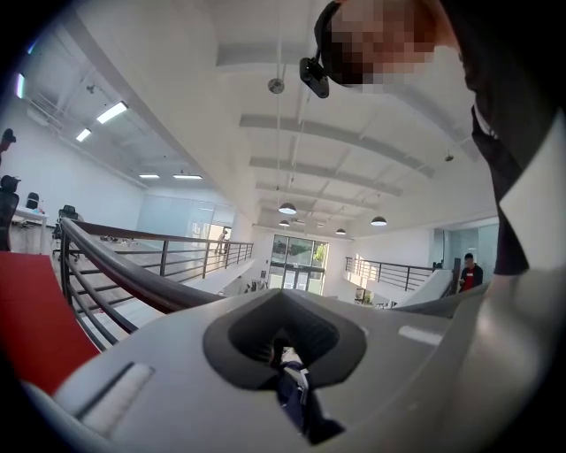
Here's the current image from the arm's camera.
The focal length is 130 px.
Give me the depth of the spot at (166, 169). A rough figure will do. about 420 cm
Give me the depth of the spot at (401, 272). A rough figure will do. about 351 cm
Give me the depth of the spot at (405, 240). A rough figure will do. about 360 cm
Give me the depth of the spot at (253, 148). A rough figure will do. about 336 cm
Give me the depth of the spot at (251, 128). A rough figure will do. about 254 cm
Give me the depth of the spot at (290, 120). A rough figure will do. about 236 cm
